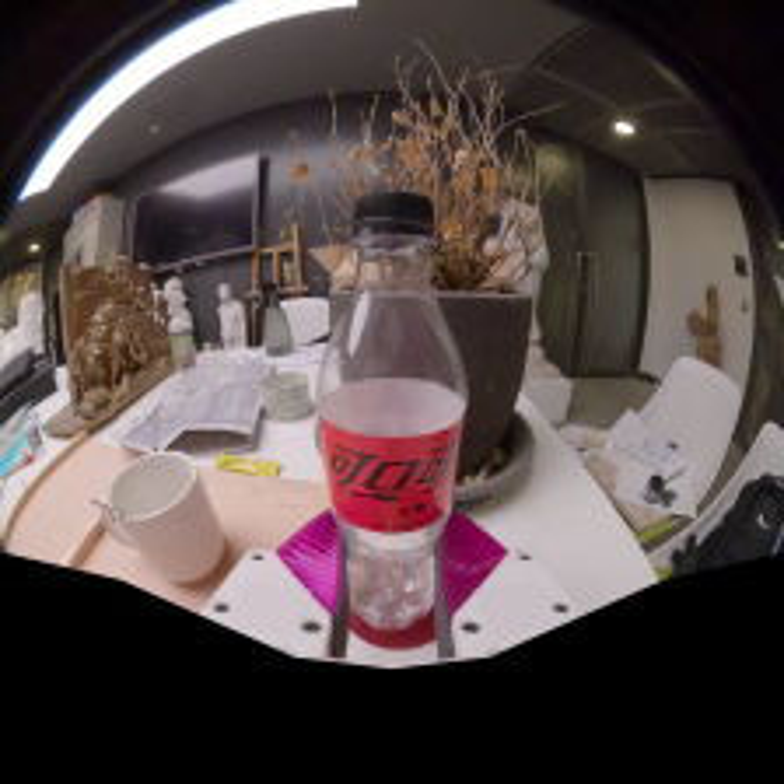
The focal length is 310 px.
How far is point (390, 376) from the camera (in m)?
0.084
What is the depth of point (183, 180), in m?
1.678
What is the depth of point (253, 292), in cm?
212.5
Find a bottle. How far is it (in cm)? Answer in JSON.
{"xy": [393, 390], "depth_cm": 8.4}
